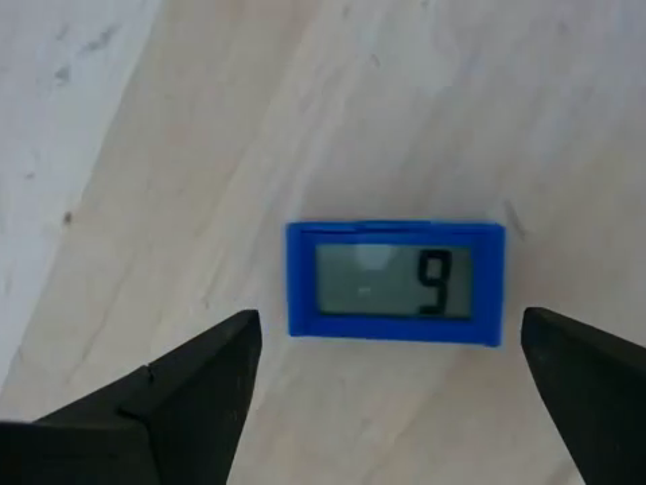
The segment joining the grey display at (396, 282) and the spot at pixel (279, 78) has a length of 7.5 cm.
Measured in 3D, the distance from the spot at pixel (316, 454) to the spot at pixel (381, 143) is 11.5 cm.
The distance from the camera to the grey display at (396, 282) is 13.9 cm.
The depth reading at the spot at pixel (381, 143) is 13.7 cm.
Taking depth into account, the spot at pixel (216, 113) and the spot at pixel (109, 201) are 5.2 cm apart.
